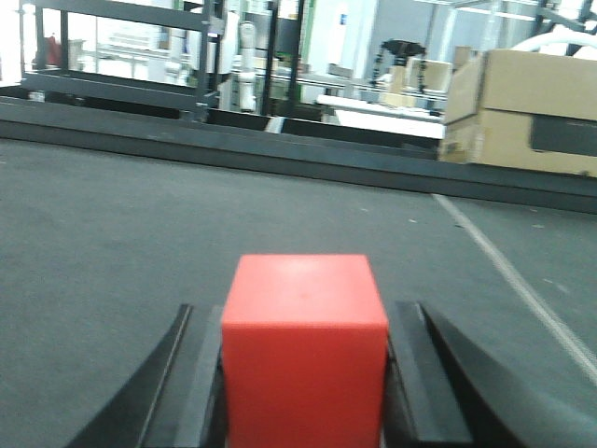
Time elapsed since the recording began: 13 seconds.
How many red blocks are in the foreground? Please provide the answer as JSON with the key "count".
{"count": 1}
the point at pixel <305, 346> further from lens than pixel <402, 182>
no
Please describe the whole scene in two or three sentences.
A red block is in the foreground between the dark fingers of a gripper, over a dark grey surface with a pale line on its right side. Cardboard boxes stand beyond the edge of the surface on the right. The blurred background contains dark frames, bright panels and assorted equipment.
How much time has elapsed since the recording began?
The elapsed time is 13 seconds.
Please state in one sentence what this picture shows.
The picture shows a red block close to the camera between dark gripper fingers, above a dark grey surface in a workspace.
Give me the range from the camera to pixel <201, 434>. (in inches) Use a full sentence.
The estimated depth of pixel <201, 434> from the camera is 3.0 inches.
